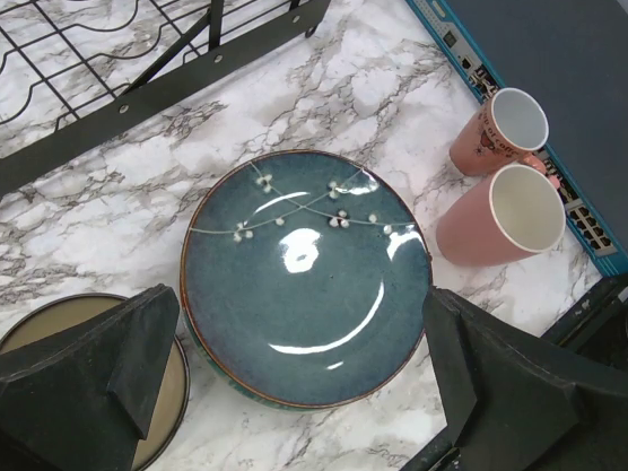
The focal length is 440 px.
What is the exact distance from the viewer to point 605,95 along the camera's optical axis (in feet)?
1.83

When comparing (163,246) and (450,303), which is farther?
(163,246)

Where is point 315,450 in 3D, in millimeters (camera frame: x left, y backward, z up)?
(-1, -373, -183)

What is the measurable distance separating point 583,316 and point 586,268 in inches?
2.40

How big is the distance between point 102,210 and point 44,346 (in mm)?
315

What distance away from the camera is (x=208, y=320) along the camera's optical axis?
330 mm

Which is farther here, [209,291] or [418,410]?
[418,410]

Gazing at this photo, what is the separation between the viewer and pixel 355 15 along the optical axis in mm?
529

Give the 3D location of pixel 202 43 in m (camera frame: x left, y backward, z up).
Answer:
(0.114, -0.454, 0.196)

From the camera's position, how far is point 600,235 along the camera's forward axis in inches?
19.87

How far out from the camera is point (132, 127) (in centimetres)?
38.7

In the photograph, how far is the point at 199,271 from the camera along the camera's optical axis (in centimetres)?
33.7

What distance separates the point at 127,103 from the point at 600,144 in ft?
1.72

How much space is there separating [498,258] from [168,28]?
1.290 feet

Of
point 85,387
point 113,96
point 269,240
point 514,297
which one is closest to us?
point 85,387

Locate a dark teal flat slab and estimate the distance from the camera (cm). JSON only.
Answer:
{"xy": [586, 69], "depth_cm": 56.1}

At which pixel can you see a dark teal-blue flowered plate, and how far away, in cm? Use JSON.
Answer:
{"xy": [303, 277], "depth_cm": 37.4}

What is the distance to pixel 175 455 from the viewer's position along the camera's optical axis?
1.120 feet

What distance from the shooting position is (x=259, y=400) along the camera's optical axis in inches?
13.03
